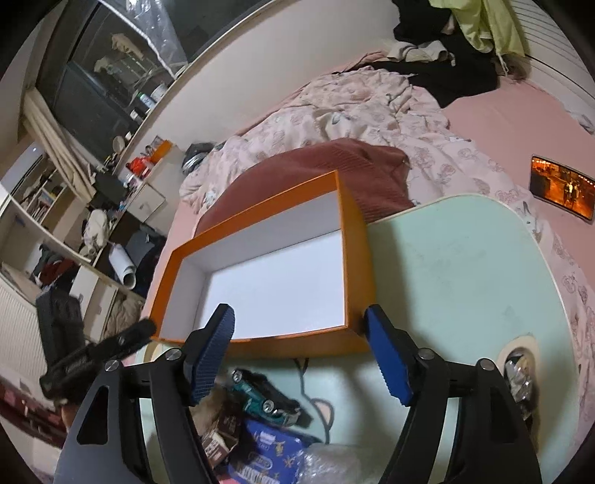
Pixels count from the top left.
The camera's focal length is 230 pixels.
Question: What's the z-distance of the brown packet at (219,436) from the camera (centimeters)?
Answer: about 12.6 centimeters

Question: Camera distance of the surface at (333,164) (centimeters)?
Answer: about 26.4 centimeters

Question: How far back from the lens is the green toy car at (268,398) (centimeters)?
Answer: about 14.7 centimeters

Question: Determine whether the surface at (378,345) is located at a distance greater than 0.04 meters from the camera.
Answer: yes

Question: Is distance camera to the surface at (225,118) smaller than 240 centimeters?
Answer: yes

